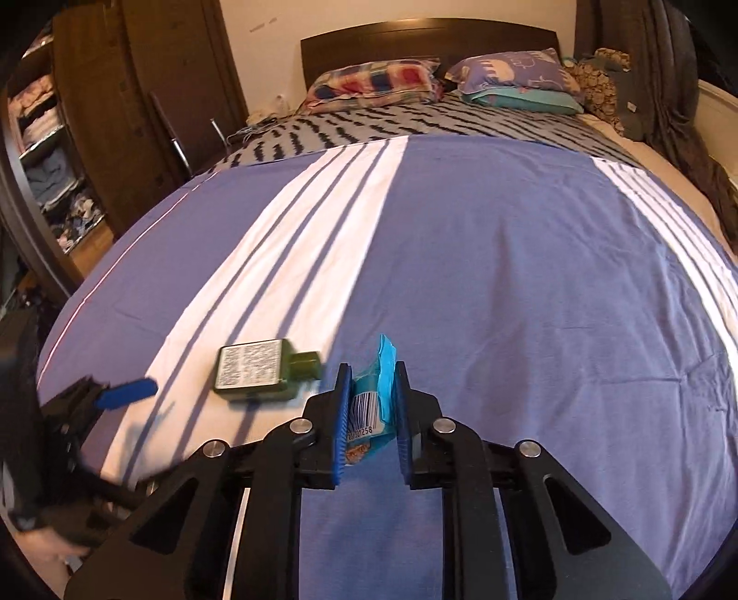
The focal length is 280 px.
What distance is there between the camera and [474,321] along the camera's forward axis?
20.5 cm

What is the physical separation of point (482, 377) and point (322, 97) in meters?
1.372

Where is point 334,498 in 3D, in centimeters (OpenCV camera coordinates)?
(-1.9, 11.1, 13.4)

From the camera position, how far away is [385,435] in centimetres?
9.5

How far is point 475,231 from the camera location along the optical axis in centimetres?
28.3

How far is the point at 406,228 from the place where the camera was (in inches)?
11.98

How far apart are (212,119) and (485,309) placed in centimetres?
183.2

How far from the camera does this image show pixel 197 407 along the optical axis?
0.191 metres

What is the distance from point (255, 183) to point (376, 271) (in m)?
0.443

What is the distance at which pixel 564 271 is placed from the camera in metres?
0.225

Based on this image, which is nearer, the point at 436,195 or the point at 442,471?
the point at 442,471

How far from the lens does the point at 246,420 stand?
17.9cm

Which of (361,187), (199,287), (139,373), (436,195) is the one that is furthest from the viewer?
(361,187)

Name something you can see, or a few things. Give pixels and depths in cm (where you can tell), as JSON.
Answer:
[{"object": "wardrobe", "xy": [106, 139]}, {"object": "bottle", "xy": [261, 369], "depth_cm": 17.8}, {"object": "blue snack wrapper", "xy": [372, 400], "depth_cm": 10.0}]

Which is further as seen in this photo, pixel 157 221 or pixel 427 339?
pixel 157 221

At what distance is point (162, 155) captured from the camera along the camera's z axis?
3.492 ft

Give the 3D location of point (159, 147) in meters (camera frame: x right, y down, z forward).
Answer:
(-1.102, -0.827, 1.031)

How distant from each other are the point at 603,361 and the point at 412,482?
189 millimetres
